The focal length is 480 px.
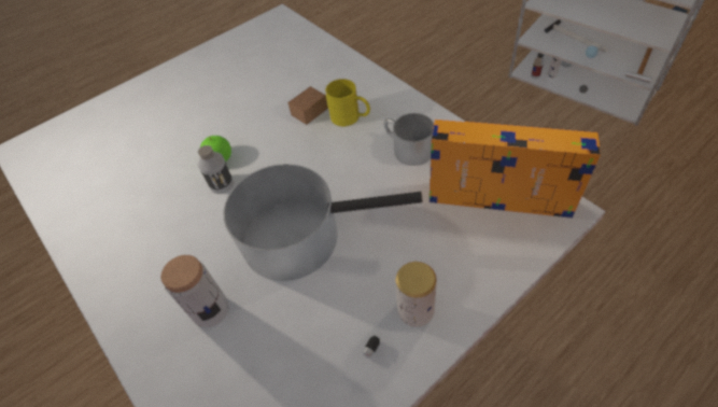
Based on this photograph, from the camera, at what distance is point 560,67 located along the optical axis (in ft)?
8.47

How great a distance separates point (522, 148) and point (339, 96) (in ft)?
1.68

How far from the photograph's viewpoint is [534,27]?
97.74 inches

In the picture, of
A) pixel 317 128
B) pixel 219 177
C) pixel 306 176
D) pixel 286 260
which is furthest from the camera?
pixel 317 128

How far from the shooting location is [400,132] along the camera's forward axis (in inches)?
43.63

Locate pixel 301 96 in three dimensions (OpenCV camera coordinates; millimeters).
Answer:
(-139, -261, 1190)

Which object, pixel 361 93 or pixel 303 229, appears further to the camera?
pixel 361 93

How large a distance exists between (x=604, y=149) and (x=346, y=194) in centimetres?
167.9

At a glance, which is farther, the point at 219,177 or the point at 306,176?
the point at 219,177

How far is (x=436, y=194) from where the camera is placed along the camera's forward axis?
0.99 metres

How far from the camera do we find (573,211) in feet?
3.09

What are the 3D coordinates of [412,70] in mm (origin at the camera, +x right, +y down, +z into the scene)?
(300, -742, 2692)

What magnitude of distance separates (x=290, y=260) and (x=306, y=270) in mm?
59

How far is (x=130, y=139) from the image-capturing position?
1.22 metres

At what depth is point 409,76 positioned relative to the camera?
266.1cm

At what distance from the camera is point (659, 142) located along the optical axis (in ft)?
7.27

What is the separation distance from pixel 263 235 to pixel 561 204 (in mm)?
597

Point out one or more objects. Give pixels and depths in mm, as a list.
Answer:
- mug [347, 106]: 1126 mm
- bottle [214, 170]: 1024 mm
- can [416, 293]: 759 mm
- pot [290, 218]: 1019 mm
